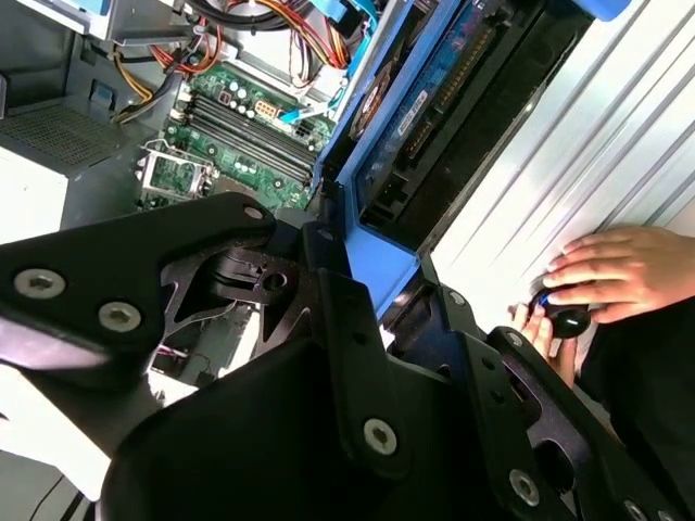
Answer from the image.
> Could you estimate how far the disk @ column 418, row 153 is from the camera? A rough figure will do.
0.13 meters
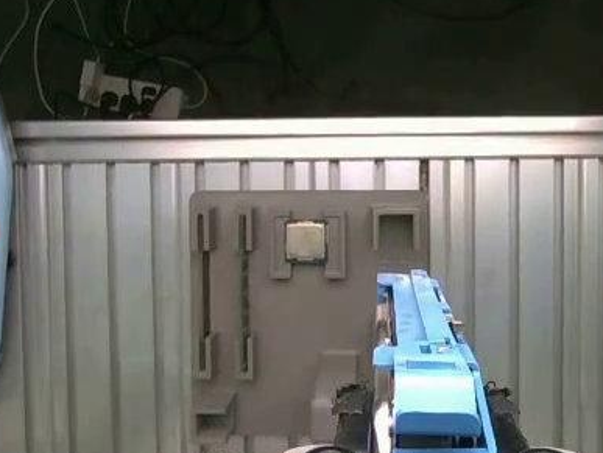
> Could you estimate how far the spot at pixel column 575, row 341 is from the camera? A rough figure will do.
0.53 meters
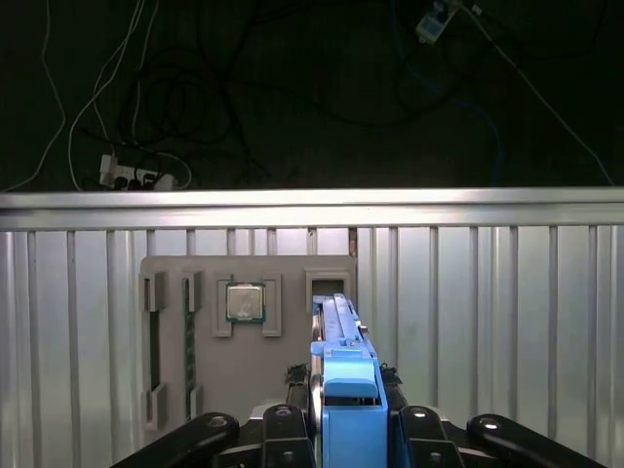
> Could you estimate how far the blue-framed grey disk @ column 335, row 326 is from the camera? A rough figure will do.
0.17 meters
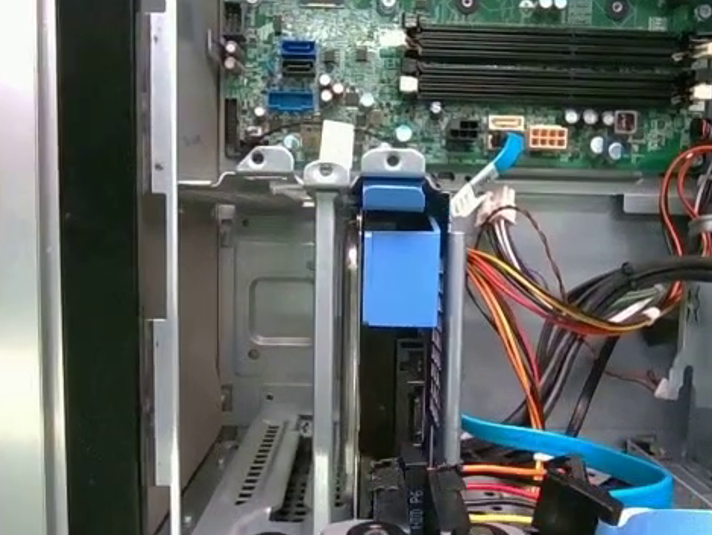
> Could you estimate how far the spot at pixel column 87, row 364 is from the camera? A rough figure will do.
0.15 meters
